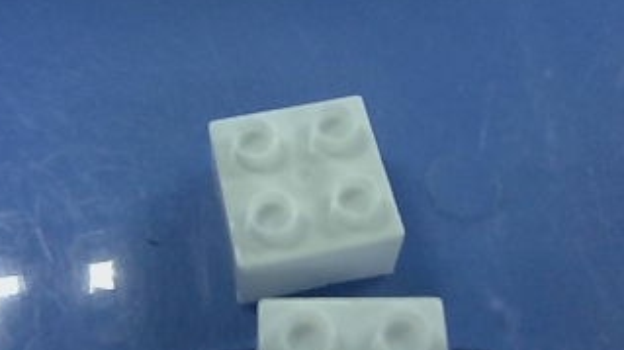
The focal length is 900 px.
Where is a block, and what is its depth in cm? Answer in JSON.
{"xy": [304, 180], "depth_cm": 17.5}
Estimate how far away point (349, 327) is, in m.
0.152
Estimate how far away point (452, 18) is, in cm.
22.2
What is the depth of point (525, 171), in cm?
19.9
